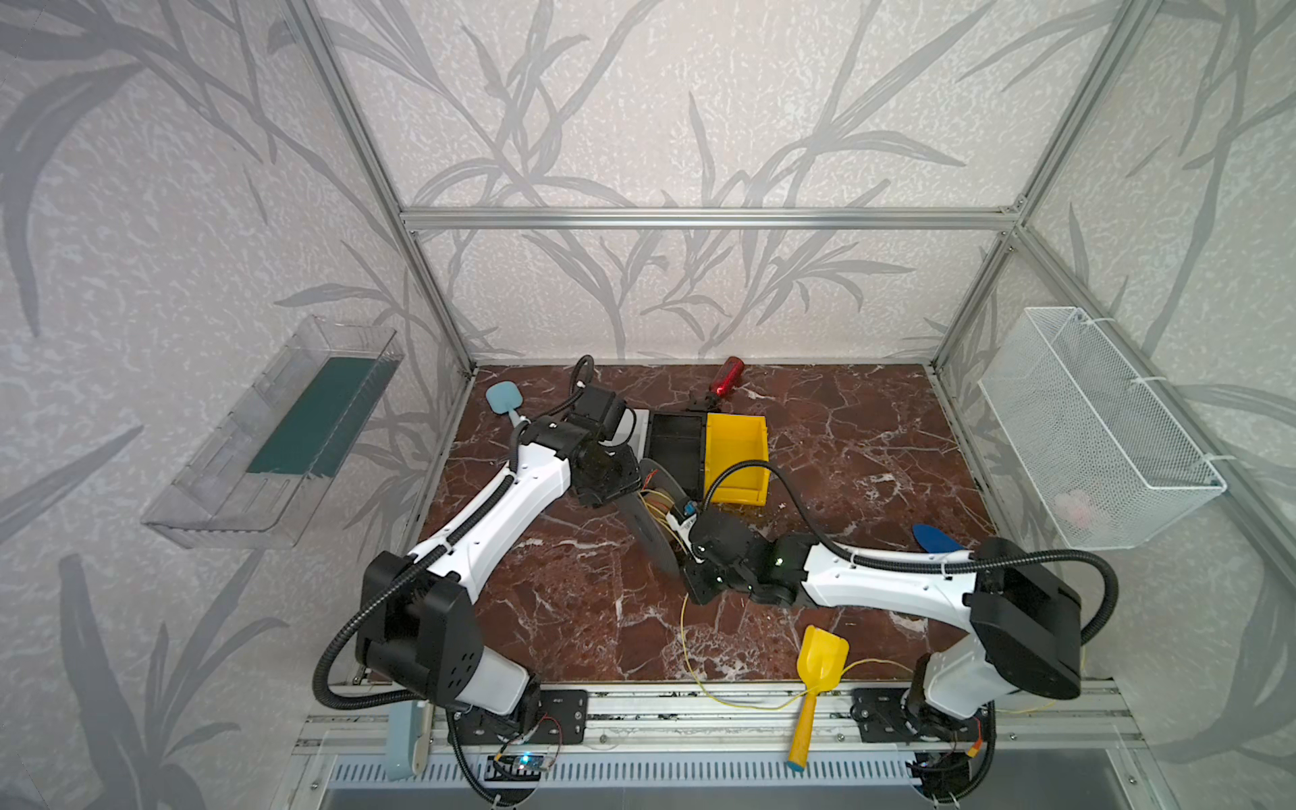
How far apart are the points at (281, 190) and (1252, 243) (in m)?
1.269
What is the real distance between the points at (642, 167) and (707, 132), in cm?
13.2
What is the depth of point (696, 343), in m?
1.239
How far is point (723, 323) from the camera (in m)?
1.196
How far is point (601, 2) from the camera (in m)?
0.731
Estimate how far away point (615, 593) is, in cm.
87.9
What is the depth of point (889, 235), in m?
1.029
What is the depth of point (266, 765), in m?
0.686
